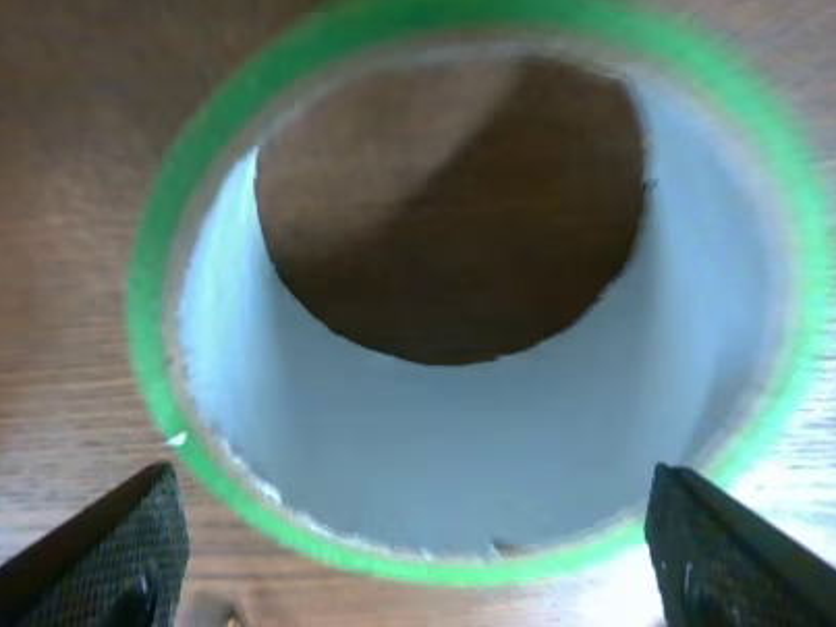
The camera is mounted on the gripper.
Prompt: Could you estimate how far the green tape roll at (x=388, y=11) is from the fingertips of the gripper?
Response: 6.5 centimeters

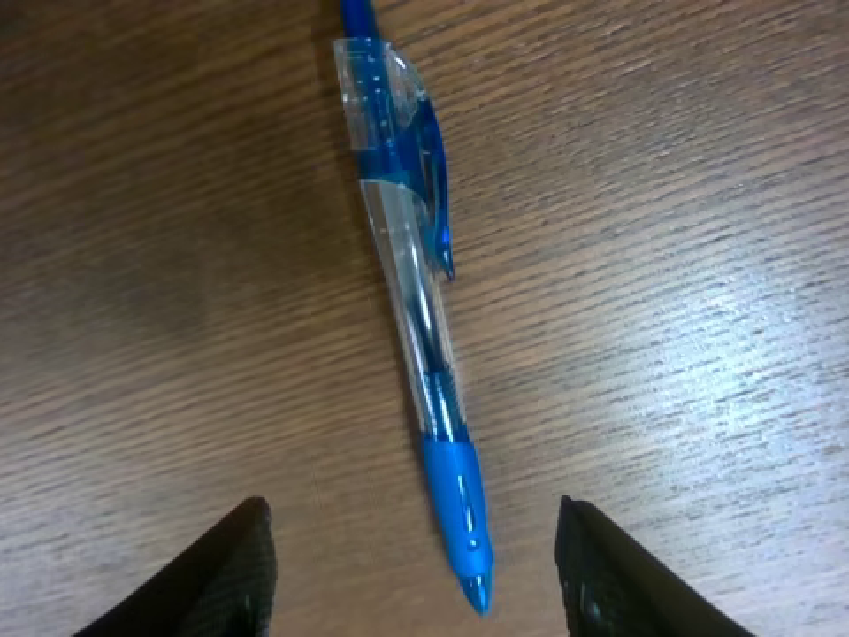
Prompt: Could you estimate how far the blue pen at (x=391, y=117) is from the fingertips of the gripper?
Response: 7.1 centimeters

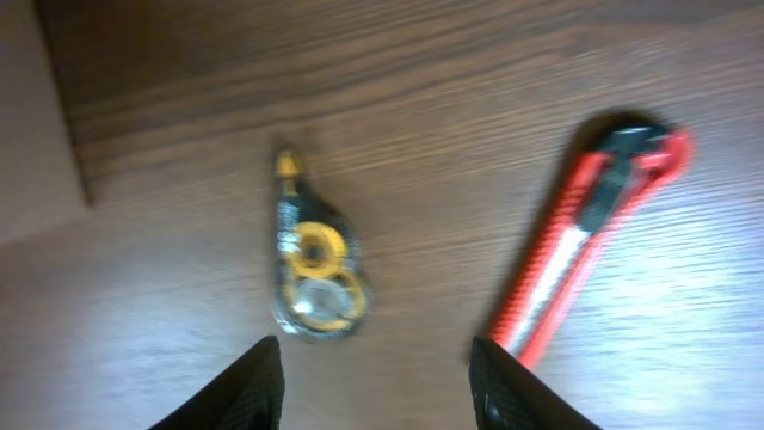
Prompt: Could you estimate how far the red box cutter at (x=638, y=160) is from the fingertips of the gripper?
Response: 13.3 centimeters

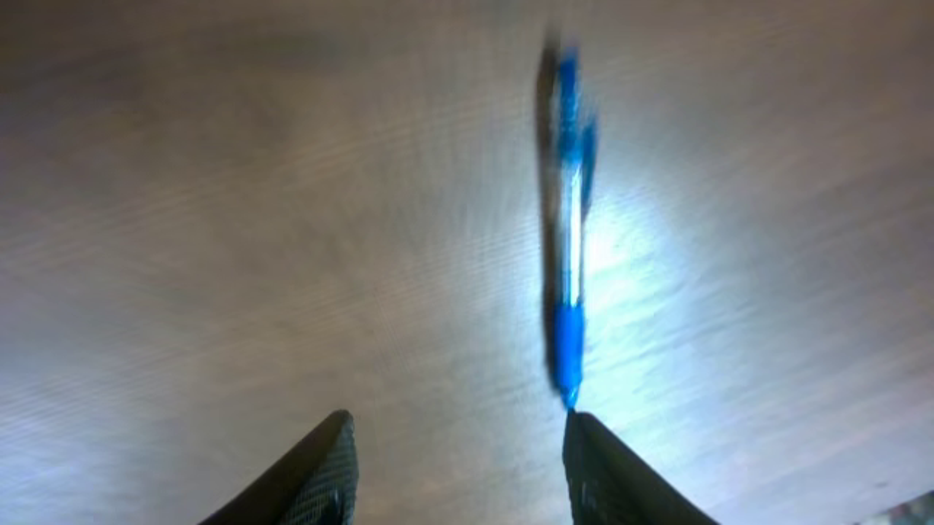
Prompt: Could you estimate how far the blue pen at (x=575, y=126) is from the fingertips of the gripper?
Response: 11.4 centimeters

